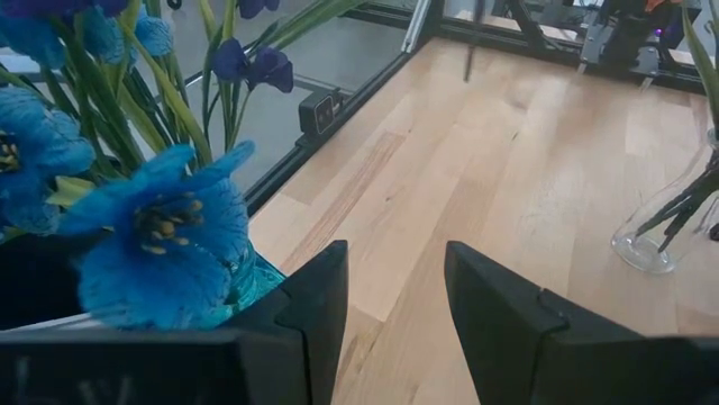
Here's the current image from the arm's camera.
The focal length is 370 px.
Sideways move to line up with the vase located at x=672, y=224, please. [centimeters]
Answer: Right by 29.5 centimetres.
